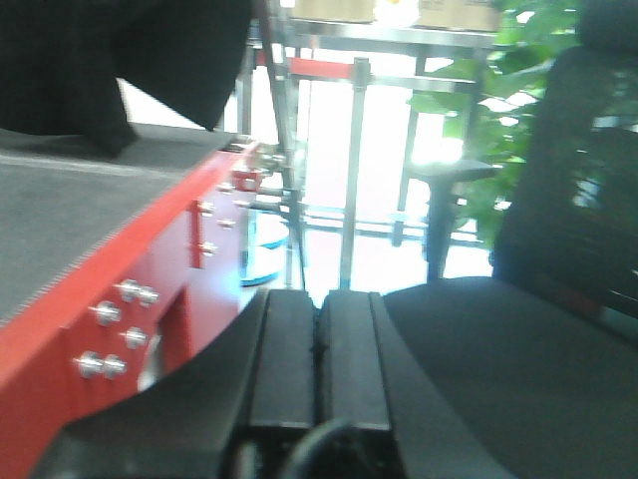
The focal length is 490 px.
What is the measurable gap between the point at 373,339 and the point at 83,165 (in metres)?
0.623

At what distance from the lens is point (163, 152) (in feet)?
2.304

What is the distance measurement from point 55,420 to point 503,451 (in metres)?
0.523

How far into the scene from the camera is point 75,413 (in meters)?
0.361

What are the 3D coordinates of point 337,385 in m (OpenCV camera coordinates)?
(0.005, 0.028, 0.082)

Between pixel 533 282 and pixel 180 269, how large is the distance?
739 mm

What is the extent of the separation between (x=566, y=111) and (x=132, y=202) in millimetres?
818

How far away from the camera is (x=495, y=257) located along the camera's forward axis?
3.520ft

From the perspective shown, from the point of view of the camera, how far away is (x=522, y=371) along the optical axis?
0.741m

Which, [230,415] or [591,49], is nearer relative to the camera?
[230,415]

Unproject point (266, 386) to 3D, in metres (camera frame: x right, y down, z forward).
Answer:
(-0.007, 0.028, 0.081)

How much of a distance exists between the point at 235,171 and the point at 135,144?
15.2 centimetres

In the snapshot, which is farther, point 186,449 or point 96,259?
point 96,259

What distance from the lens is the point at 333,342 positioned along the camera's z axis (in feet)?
0.306

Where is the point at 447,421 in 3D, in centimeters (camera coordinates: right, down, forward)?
(2.0, 3.0, 7.3)

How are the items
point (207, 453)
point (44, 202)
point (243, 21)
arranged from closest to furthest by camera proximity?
point (207, 453), point (44, 202), point (243, 21)

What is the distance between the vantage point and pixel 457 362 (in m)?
0.753

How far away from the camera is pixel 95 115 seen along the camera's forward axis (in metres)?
0.714

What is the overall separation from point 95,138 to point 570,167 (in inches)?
32.77

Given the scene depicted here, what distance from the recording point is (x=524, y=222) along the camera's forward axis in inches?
40.23

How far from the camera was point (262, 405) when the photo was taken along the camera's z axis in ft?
0.253

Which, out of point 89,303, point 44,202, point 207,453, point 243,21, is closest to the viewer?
point 207,453

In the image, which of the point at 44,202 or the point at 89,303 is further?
the point at 44,202
